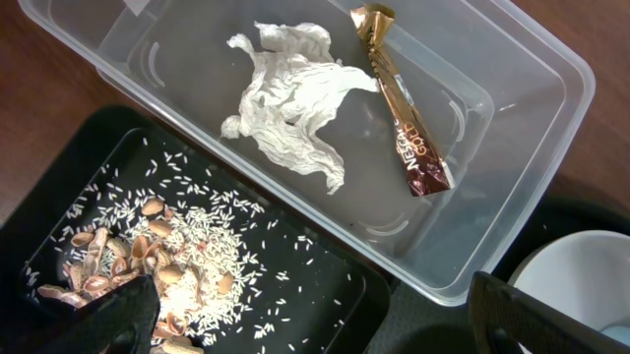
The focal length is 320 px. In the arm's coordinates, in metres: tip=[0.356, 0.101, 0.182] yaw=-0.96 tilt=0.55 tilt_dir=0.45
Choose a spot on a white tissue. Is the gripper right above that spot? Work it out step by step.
White tissue: pixel (293, 94)
Spot straight below the gripper: (292, 235)
Offset right in the image ~ -0.002 m
Offset up in the image ~ 0.111 m
Image right, in the arm's axes = (cos(yaw), sin(yaw)) = (cos(-0.96), sin(-0.96)) = (0.574, -0.819)
Image up, in the arm's axes = (-sin(yaw), cos(yaw)) = (0.819, 0.574)
Move = offset right * image right + offset up * image up = -0.002 * (0.574, -0.819) + 0.111 * (0.819, 0.574) = (0.090, 0.065) m
New position = tip + move = (0.356, 0.101) + (0.090, 0.065) = (0.446, 0.166) m
Distance to move = sqrt(0.090**2 + 0.065**2) = 0.111 m
Lined up (within 0.02 m)? 0.111 >= 0.02, so no
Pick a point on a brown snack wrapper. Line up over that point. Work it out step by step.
Brown snack wrapper: pixel (429, 178)
Spot straight below the gripper: (292, 235)
Offset right in the image ~ 0.115 m
Offset up in the image ~ 0.050 m
Image right, in the arm's axes = (cos(yaw), sin(yaw)) = (cos(-0.96), sin(-0.96)) = (0.574, -0.819)
Image up, in the arm's axes = (-sin(yaw), cos(yaw)) = (0.819, 0.574)
Move = offset right * image right + offset up * image up = 0.115 * (0.574, -0.819) + 0.050 * (0.819, 0.574) = (0.107, -0.065) m
New position = tip + move = (0.356, 0.101) + (0.107, -0.065) = (0.463, 0.036) m
Distance to move = sqrt(0.107**2 + (-0.065)**2) = 0.125 m
Lined up to begin with (within 0.02 m)? 0.125 >= 0.02, so no
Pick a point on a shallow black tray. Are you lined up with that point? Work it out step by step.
Shallow black tray: pixel (108, 146)
Spot straight below the gripper: (292, 235)
Offset right in the image ~ -0.155 m
Offset up in the image ~ 0.075 m
Image right, in the arm's axes = (cos(yaw), sin(yaw)) = (cos(-0.96), sin(-0.96)) = (0.574, -0.819)
Image up, in the arm's axes = (-sin(yaw), cos(yaw)) = (0.819, 0.574)
Move = offset right * image right + offset up * image up = -0.155 * (0.574, -0.819) + 0.075 * (0.819, 0.574) = (-0.028, 0.170) m
New position = tip + move = (0.356, 0.101) + (-0.028, 0.170) = (0.328, 0.271) m
Distance to move = sqrt((-0.028)**2 + 0.170**2) = 0.172 m
Lined up (within 0.02 m)? 0.172 >= 0.02, so no
